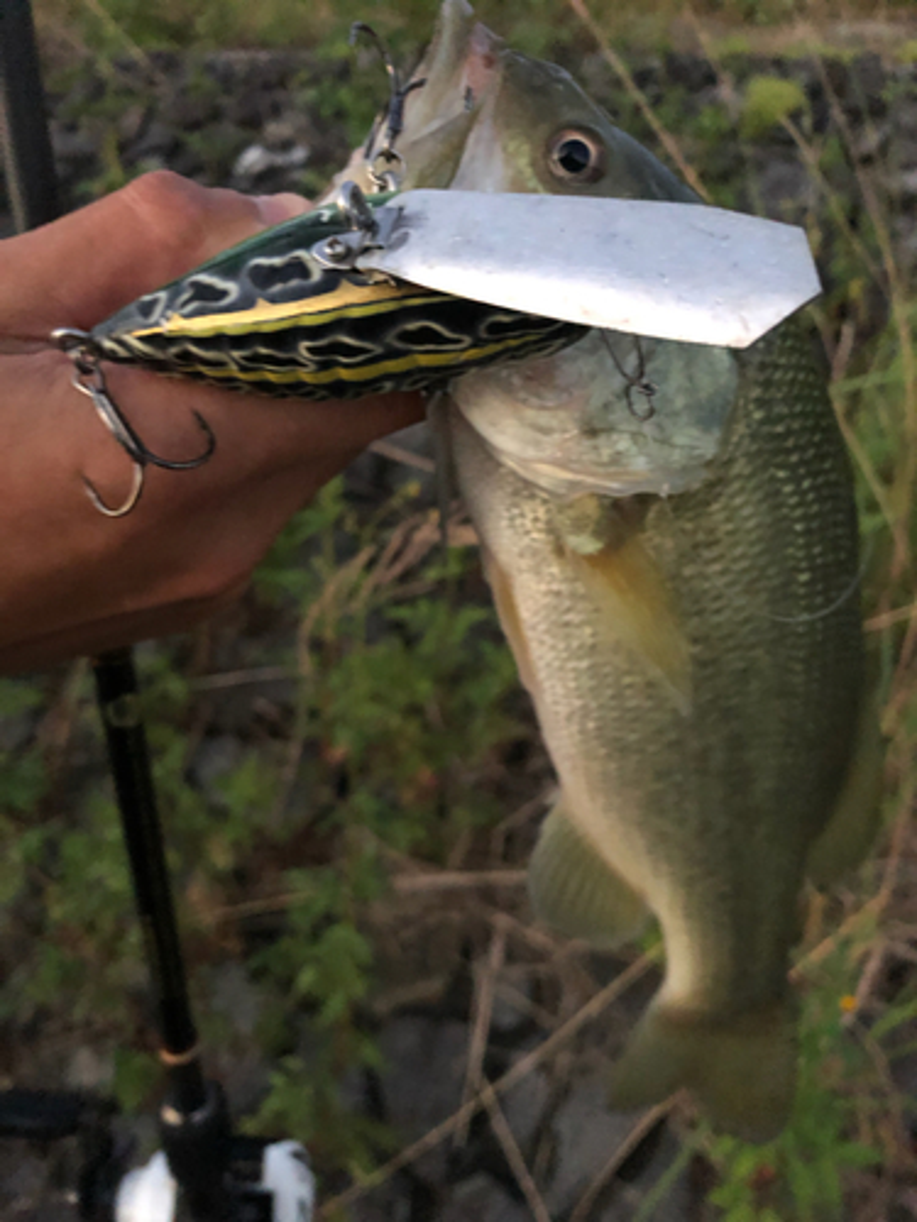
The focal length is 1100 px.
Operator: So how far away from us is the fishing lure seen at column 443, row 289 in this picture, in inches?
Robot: It's about 7.0in away.
